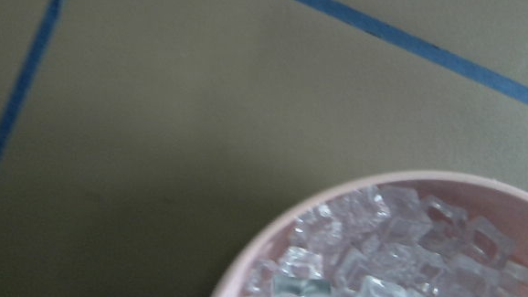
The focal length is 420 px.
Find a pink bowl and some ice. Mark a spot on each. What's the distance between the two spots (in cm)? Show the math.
Pink bowl: at (517, 212), depth ≈ 19.2 cm
Ice: at (489, 246), depth ≈ 22.3 cm
Offset across the image ≈ 2.5 cm
Depth offset = 22.3 − 19.2 = 3.1 cm
Straight-line distance = √(offset across the image² + depth offset²) = √(2.5² + 3.1²) = 4.0 cm
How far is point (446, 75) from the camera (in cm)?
26.9
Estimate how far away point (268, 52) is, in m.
0.272
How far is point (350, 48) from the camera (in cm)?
27.0
